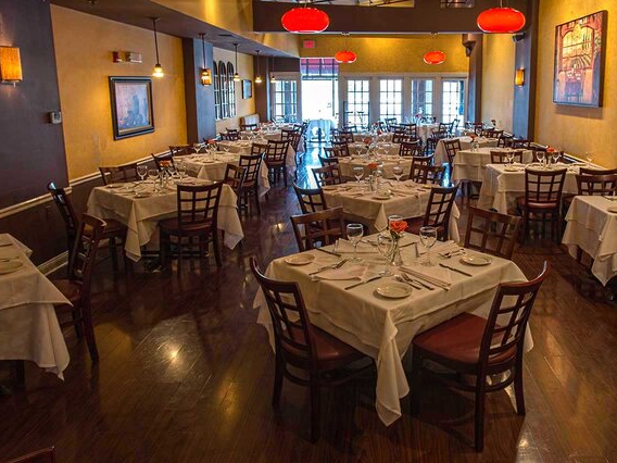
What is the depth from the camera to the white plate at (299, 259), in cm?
400.4
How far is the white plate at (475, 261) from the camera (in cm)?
399.9
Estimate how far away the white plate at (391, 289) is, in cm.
345.0
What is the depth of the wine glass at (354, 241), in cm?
403.9
